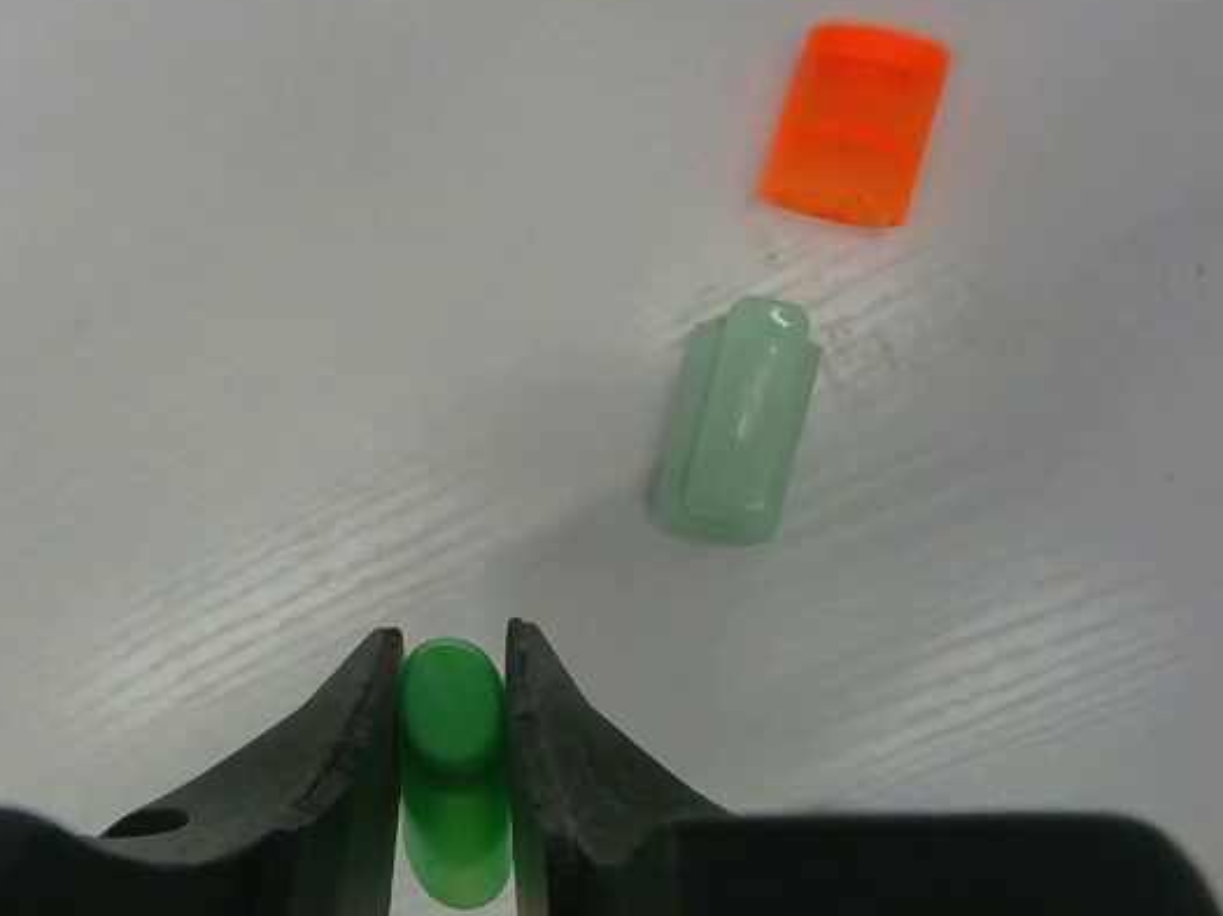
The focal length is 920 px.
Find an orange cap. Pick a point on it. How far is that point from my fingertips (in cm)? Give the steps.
Where the fingertips would meet: at (456, 650), depth ≈ 14.9 cm
Orange cap: at (865, 92), depth ≈ 16.3 cm
Ahead = object depth - fingertip depth = 16.3 - 14.9 = 1.4 cm
Right of the fingertips ≈ 7.3 cm
Down from the fingertips ≈ -9.8 cm
Straight-line distance = √(ahead² + right² + down²) = √(1.4² + 7.3² + (-9.8)²) = 12.3 cm
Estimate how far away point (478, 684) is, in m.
0.124
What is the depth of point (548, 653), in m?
0.128
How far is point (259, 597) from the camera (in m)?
0.200
